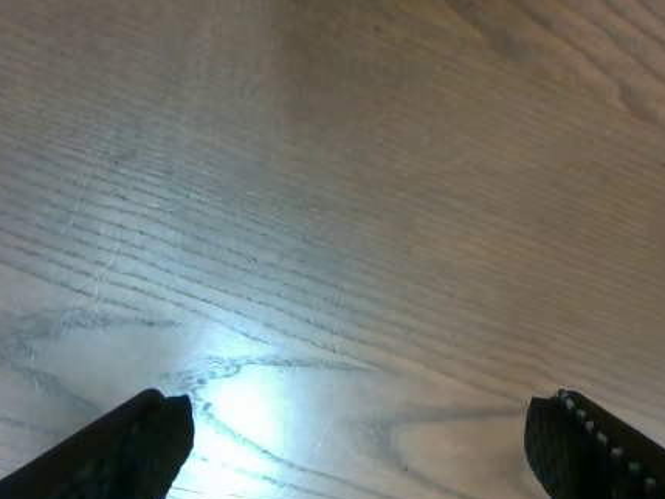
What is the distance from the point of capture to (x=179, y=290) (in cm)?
25.7

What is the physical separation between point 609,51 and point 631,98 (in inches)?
1.12

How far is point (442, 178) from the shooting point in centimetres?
25.8

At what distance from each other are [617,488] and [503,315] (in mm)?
232

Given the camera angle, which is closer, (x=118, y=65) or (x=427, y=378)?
(x=118, y=65)

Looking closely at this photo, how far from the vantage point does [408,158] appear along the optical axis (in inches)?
9.95

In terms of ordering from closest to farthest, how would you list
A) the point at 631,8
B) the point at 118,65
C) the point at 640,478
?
the point at 640,478 < the point at 118,65 < the point at 631,8

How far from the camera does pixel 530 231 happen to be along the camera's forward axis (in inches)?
10.75

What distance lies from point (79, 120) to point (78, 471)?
0.200 metres

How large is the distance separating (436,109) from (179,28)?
0.124 m

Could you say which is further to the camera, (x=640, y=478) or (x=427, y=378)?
(x=427, y=378)

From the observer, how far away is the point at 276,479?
0.298 metres

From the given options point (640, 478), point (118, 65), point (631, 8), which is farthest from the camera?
point (631, 8)

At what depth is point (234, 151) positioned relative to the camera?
0.241 metres

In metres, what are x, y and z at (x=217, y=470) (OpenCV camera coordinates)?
(-0.065, 0.125, 0.291)

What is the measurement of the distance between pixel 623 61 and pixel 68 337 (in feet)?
1.038

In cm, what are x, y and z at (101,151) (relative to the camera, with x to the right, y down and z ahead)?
(-10.5, -4.5, 23.4)

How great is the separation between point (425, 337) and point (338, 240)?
0.076 m

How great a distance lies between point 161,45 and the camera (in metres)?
0.224

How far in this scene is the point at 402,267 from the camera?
0.884ft

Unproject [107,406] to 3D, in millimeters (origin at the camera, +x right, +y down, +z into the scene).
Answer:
(-117, 82, 271)

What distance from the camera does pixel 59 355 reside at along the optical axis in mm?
259
